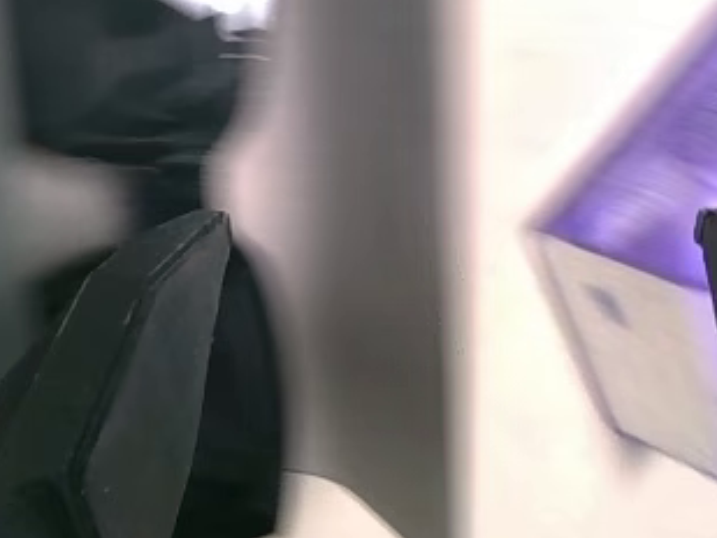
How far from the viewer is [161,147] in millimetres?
152

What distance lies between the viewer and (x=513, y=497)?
0.28 metres

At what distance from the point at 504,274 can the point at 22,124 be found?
5.61 inches

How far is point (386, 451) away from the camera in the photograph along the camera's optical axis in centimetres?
19.1

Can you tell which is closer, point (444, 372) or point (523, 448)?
point (444, 372)

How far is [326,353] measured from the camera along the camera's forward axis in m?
0.20

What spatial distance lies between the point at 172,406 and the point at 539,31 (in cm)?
16.2

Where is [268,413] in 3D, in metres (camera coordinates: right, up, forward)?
(-0.017, -0.027, 0.175)

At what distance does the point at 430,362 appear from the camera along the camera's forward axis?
0.571 ft

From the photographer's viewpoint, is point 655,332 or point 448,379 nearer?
point 448,379

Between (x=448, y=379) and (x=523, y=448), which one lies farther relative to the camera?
(x=523, y=448)

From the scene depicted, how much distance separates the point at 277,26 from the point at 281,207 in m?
0.04

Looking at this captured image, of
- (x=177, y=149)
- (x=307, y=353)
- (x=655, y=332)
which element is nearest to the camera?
(x=177, y=149)

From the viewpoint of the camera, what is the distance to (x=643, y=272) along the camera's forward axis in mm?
229

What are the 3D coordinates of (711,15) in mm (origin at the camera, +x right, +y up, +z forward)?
(112, 80, 281)

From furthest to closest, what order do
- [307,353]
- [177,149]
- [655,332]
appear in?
[655,332] > [307,353] > [177,149]

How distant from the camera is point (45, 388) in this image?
86 mm

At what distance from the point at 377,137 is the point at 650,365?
0.13m

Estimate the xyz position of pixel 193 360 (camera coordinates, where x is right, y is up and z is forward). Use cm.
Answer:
(-2.0, -1.1, 11.3)

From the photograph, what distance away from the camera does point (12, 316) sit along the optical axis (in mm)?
153

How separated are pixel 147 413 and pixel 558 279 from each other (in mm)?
182

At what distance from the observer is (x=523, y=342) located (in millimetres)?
260

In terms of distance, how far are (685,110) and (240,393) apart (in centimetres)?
16.1
